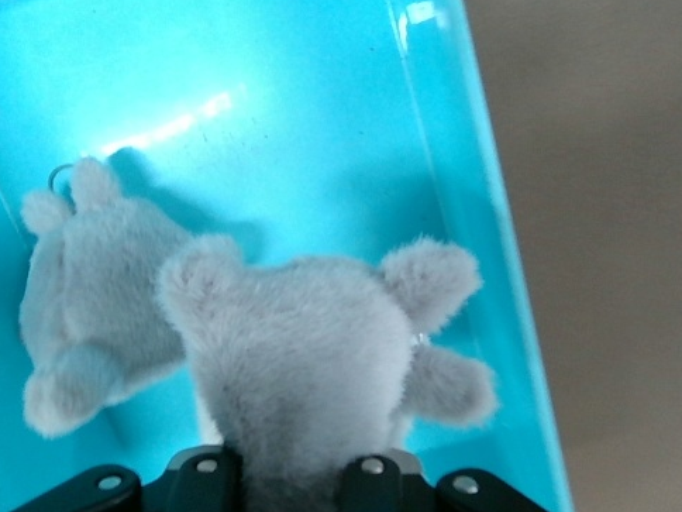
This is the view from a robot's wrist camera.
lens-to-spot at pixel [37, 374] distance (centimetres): 21.2
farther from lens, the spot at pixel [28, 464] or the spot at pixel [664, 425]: spot at pixel [664, 425]
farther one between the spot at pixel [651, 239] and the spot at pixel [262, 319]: spot at pixel [651, 239]
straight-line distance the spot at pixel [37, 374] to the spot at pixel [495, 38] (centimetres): 24.4
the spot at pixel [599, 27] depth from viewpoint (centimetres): 25.0
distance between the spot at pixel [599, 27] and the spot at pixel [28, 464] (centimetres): 33.9
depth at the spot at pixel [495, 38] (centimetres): 25.2
